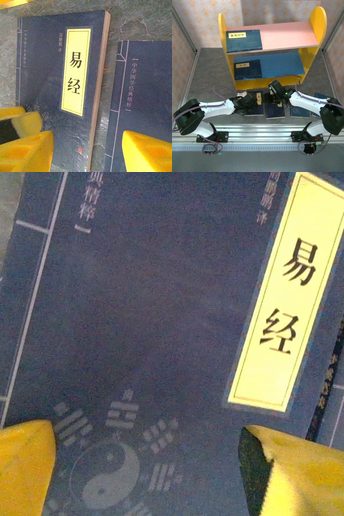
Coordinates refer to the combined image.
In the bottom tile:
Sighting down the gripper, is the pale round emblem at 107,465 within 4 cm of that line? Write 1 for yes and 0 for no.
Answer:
1
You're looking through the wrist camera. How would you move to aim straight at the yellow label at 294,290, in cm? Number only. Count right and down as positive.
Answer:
(5.8, -3.4)
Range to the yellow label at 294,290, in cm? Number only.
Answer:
12.0
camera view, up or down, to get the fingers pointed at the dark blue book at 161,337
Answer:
up
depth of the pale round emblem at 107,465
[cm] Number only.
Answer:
10.2
